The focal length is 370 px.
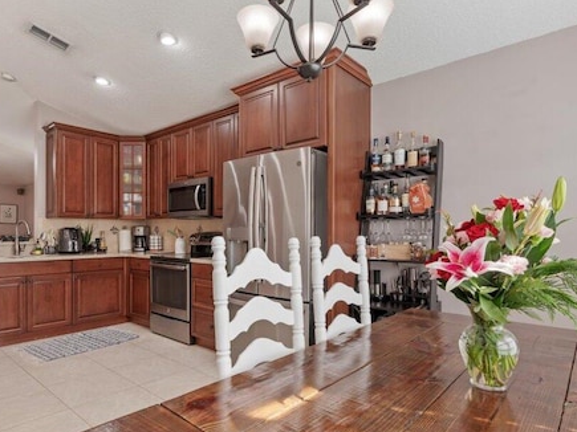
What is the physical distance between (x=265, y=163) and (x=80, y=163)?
2.81 metres

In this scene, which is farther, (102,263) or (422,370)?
(102,263)

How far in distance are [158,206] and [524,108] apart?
12.7ft

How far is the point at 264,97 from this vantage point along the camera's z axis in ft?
10.8

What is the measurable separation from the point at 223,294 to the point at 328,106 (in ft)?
6.90

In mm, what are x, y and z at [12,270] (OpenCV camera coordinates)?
(-2777, 554, 3467)

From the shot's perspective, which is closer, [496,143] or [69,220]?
[496,143]

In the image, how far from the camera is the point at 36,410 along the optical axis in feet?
7.06

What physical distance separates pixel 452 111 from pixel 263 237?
5.69ft

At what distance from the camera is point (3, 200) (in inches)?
328

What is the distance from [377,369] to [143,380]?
7.33 feet

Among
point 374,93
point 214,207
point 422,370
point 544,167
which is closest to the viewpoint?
point 422,370

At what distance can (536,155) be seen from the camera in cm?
265

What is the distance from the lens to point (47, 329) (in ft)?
12.1

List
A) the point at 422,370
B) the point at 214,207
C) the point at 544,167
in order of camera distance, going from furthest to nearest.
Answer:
1. the point at 214,207
2. the point at 544,167
3. the point at 422,370

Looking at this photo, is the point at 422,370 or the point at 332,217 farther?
the point at 332,217

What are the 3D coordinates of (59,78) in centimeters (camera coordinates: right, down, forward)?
(-244, -145, 380)

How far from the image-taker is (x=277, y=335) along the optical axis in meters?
2.88

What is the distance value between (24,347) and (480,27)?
15.3 ft

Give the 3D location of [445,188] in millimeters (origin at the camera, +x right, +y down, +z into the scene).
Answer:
(1179, -199, 2971)

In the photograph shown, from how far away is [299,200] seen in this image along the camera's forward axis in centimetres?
279

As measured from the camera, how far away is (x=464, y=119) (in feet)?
9.61

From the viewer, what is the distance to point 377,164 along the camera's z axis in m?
3.07
